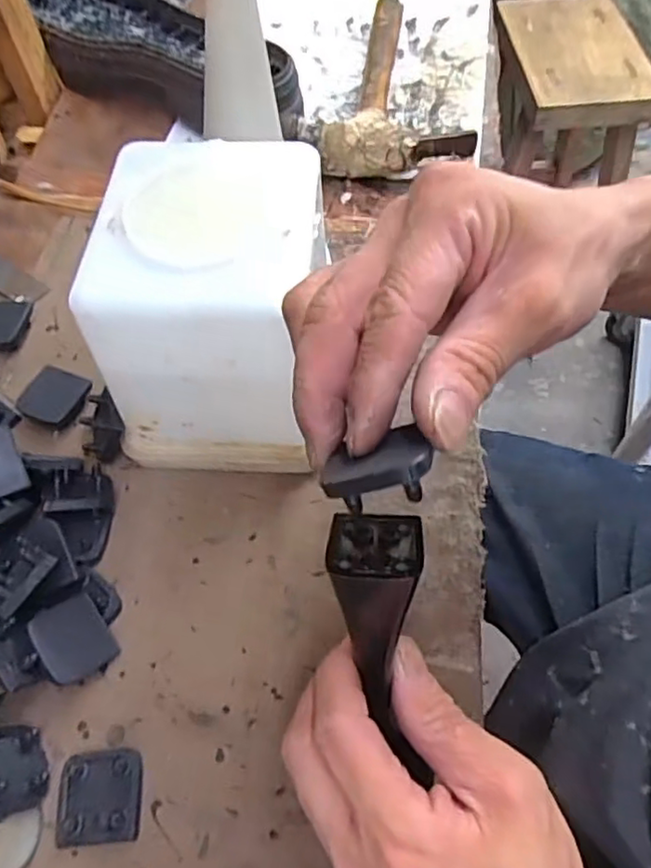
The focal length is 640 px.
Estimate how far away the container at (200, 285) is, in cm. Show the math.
Endpoints: (200, 141), (200, 470)
True span ≈ 16.5 cm
Apparent span = 470 - 141 = 329 px
Depth = focal length * true span / apparent span = 640 * 16.5 / 329 = 32.1 cm
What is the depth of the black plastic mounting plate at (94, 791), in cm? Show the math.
Endpoints: (99, 750), (99, 845)
True span ≈ 3.8 cm
Apparent span = 845 - 750 = 95 px
Depth = focal length * true span / apparent span = 640 * 3.8 / 95 = 25.6 cm
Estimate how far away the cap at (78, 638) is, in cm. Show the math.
Endpoints: (55, 604), (91, 677)
True span ≈ 3.5 cm
Apparent span = sqrt((91 - 55)^2 + (677 - 604)^2) = 81 px
Depth = focal length * true span / apparent span = 640 * 3.5 / 81 = 27.7 cm
